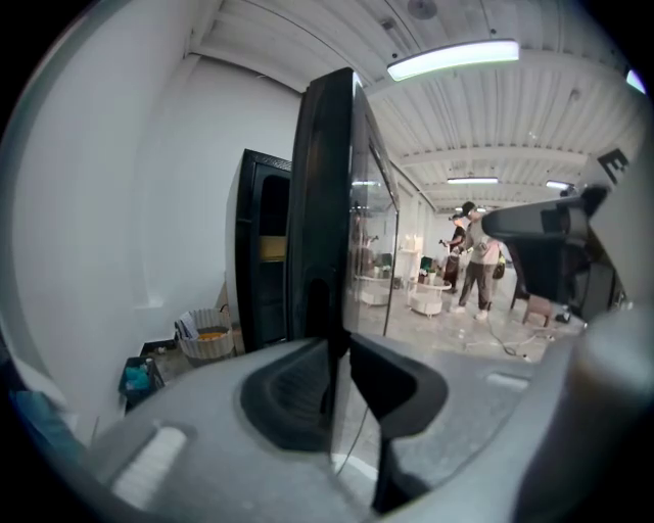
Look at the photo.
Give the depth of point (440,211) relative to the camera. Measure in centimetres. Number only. 411.5
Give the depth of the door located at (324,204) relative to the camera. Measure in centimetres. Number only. 9.7
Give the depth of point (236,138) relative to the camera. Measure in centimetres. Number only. 106.8
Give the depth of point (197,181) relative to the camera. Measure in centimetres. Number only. 94.9
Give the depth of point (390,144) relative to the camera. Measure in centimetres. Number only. 245.2
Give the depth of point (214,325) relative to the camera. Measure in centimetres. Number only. 88.1
